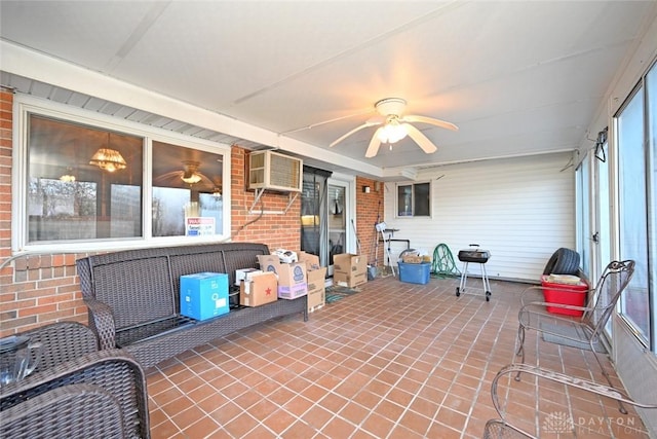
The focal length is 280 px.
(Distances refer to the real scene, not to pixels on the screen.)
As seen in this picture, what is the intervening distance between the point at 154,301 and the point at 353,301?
2710 mm

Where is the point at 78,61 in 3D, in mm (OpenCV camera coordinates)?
(-1872, -1184, 2104)

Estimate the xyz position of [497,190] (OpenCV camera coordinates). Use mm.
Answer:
(3571, -608, 5941)

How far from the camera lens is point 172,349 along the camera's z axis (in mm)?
2221

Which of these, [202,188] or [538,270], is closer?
[202,188]

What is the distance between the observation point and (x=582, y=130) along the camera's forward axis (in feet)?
12.4

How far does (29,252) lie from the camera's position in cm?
221

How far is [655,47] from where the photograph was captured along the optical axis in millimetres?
1683

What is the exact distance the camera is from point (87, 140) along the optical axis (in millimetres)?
2562

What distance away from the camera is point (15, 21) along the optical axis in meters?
1.67

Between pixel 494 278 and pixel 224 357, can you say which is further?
pixel 494 278

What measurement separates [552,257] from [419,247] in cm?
271

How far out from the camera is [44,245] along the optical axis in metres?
2.31

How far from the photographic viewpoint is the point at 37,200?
2.29 m

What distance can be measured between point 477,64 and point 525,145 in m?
3.10

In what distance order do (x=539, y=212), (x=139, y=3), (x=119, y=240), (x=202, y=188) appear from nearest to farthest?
(x=139, y=3), (x=119, y=240), (x=202, y=188), (x=539, y=212)

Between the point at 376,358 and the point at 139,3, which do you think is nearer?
the point at 139,3

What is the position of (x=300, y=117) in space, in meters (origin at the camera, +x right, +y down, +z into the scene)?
(-0.33, -1.17, 3.24)

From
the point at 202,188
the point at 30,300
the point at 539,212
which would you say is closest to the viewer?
the point at 30,300

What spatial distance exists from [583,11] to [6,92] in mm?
3927

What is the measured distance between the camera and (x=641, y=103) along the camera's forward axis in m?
2.00

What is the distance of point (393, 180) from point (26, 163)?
646cm

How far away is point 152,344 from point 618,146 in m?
4.18
